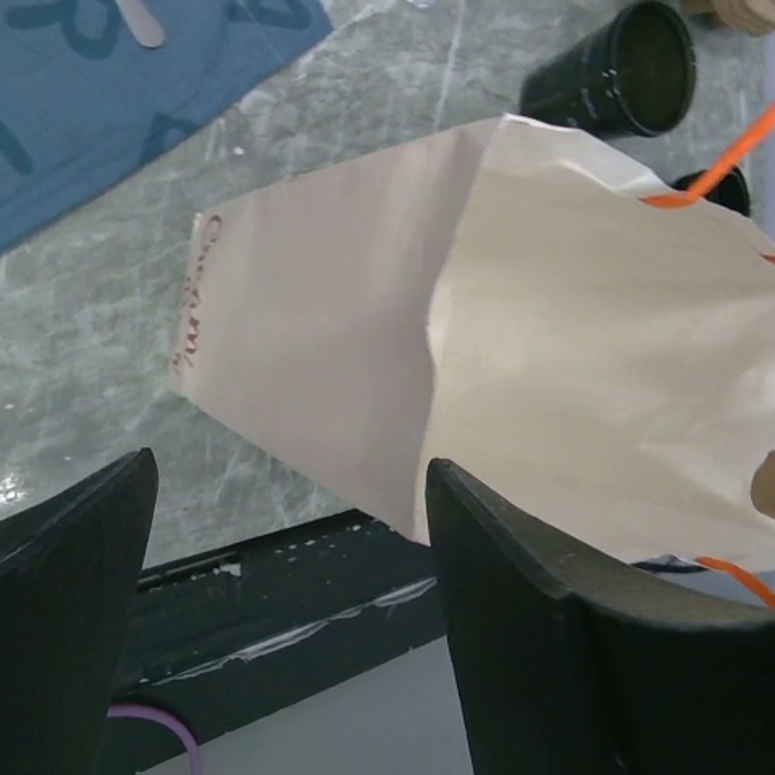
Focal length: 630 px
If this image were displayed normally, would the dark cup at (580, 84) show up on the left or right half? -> right
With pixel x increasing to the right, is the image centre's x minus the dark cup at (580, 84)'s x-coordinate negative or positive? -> negative
